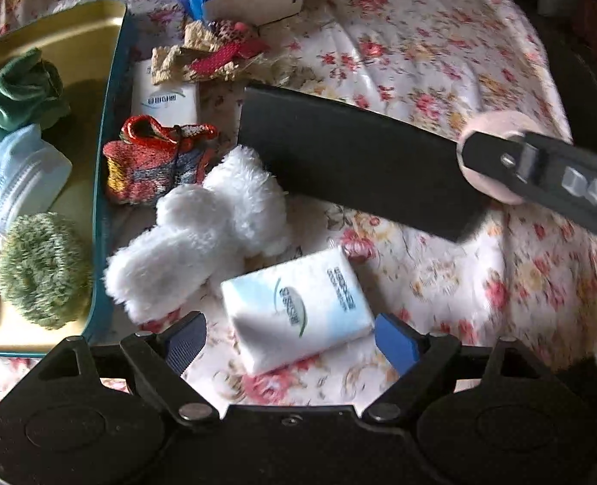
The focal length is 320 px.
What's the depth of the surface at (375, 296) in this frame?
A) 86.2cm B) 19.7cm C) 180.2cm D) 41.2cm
B

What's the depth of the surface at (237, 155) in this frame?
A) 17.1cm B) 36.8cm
A

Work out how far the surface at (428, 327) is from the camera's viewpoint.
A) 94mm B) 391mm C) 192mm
C

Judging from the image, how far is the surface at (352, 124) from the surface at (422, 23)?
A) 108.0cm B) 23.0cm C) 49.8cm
B

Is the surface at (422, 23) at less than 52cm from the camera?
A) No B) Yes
B

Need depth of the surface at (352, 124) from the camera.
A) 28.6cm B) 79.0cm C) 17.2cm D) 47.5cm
C

